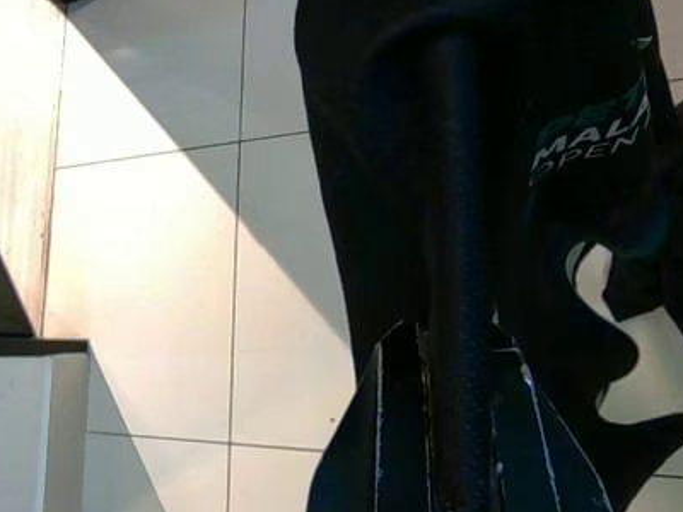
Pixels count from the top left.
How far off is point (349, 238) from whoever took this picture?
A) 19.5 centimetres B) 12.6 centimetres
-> B
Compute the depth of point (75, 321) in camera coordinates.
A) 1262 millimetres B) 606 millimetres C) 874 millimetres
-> A
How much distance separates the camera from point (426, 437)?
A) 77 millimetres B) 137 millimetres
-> A
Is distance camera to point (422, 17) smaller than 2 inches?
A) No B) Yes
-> A
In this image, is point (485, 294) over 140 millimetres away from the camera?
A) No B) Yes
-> A
